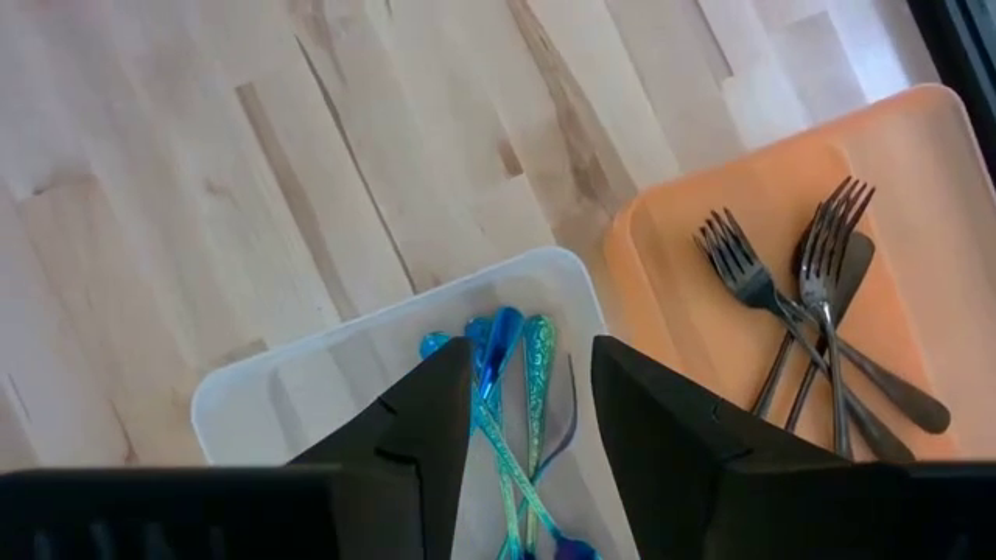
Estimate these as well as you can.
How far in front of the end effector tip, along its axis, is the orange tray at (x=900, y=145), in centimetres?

About 22.6cm

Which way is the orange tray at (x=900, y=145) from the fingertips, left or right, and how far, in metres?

Right by 0.241m

